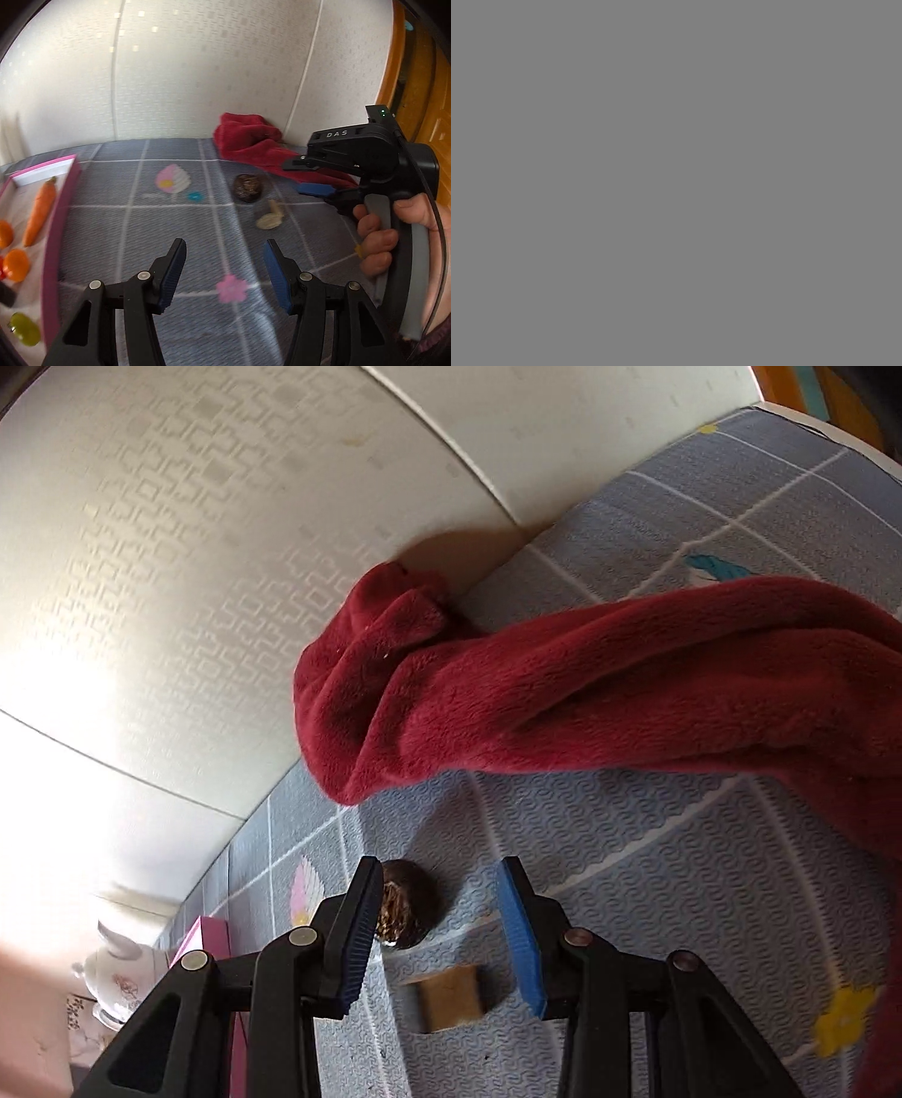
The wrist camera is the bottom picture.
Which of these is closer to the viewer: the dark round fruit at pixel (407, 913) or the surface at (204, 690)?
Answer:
The dark round fruit at pixel (407, 913)
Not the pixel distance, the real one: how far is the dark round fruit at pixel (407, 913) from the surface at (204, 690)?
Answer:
Around 23.8 cm
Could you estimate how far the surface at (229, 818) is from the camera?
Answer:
Around 37.0 cm
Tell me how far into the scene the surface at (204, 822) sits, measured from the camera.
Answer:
Around 36.1 cm
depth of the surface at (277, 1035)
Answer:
Around 4.1 cm
